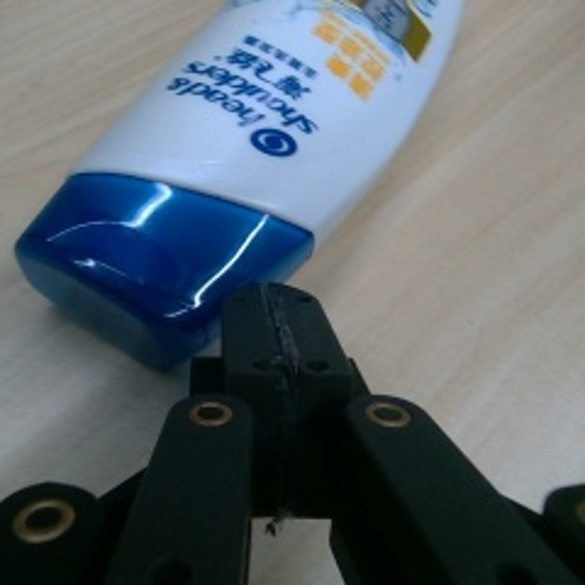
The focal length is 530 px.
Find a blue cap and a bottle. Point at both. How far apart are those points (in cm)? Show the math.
Blue cap: pixel (137, 249), depth: about 10.7 cm
Bottle: pixel (196, 205), depth: about 11.1 cm
Difference in the image plane: about 1.5 cm
Depth difference = 11.1 - 10.7 = 0.4 cm
Straight-line distance = sqrt(difference in the image plane^2 + depth difference^2) = sqrt(1.5^2 + 0.4^2) = 1.6 cm
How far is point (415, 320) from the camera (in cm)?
13.5
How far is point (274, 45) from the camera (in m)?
0.125
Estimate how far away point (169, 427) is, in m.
0.069
